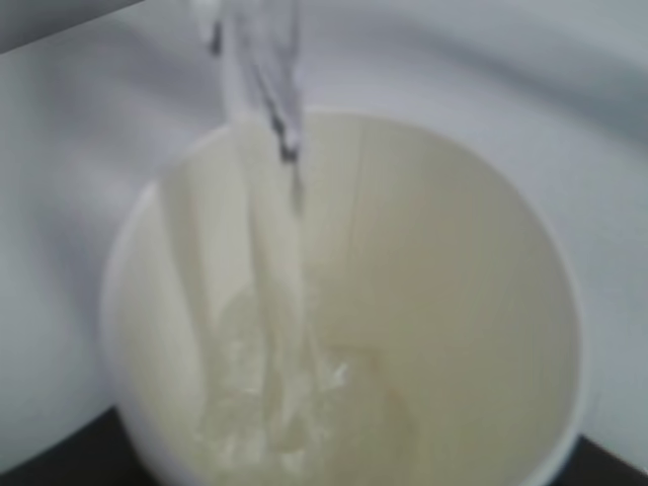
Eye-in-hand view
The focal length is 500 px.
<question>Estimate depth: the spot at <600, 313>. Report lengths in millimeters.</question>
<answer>Estimated at 230 millimeters.</answer>
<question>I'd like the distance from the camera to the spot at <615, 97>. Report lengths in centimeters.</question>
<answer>35.7 centimeters.</answer>
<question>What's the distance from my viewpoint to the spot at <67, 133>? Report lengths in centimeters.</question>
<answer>27.5 centimeters.</answer>
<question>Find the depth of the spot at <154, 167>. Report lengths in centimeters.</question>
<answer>The depth is 26.4 centimeters.</answer>
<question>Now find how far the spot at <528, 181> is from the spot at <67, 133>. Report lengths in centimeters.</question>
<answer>Estimated: 25.9 centimeters.</answer>
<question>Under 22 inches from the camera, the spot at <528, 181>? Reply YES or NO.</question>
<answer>YES.</answer>
